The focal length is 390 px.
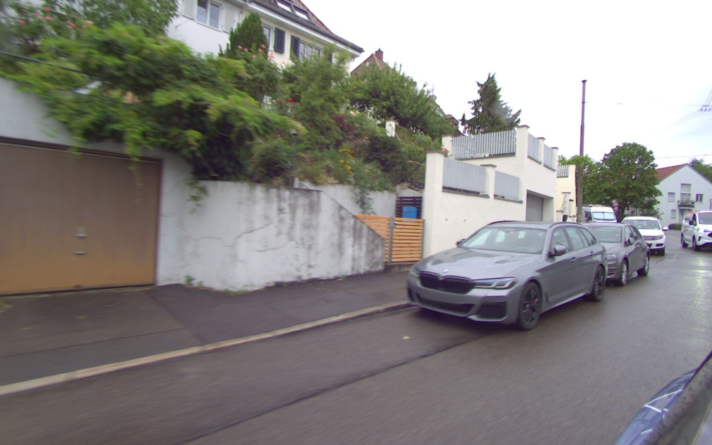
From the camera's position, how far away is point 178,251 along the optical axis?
7404 mm

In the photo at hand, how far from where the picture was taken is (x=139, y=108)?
6.65 meters

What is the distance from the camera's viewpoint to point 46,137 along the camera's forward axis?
19.5ft

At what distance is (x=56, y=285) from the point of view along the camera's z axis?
6.12 metres

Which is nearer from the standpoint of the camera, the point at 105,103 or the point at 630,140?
the point at 105,103

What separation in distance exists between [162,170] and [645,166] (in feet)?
230

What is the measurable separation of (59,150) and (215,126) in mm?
2417

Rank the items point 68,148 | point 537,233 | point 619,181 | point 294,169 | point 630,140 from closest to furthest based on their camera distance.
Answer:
point 68,148 < point 537,233 < point 294,169 < point 630,140 < point 619,181

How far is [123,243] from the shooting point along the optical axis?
678 cm

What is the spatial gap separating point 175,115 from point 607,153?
239ft

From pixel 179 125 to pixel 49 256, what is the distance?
119 inches

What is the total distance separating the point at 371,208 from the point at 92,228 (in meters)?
6.52

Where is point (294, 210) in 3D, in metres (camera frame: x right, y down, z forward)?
(-1.24, -0.23, 7.73)

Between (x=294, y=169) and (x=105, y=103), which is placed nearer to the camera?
(x=105, y=103)

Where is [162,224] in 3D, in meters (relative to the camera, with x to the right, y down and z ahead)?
(-3.65, 0.04, 7.18)

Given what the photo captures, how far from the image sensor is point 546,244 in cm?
620

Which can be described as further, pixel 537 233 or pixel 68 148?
pixel 537 233

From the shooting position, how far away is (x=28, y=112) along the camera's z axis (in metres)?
5.76

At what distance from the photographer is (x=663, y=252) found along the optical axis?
1708 cm

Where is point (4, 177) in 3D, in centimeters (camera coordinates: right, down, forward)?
(-530, -65, 569)

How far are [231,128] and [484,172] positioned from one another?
8355mm

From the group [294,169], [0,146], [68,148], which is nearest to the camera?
[0,146]

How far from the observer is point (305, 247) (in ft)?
25.9
